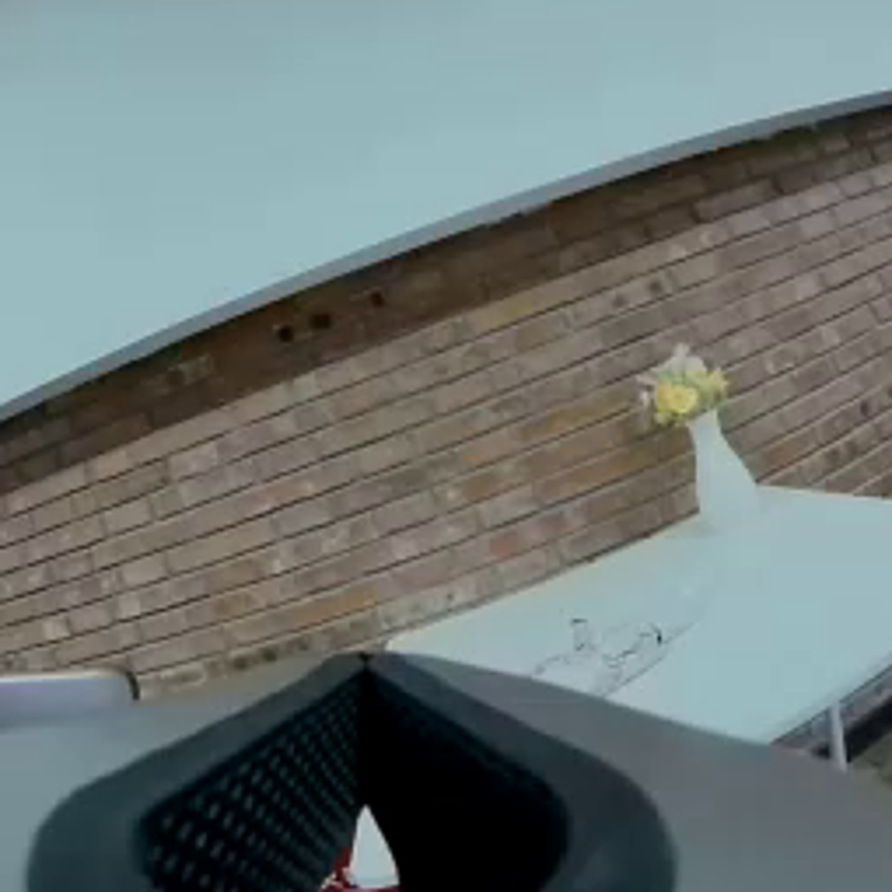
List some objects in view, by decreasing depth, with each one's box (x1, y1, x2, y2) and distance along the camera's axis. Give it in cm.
white vase: [689, 409, 759, 528], 76.3 cm
yellow flower bouquet: [637, 346, 728, 427], 75.7 cm

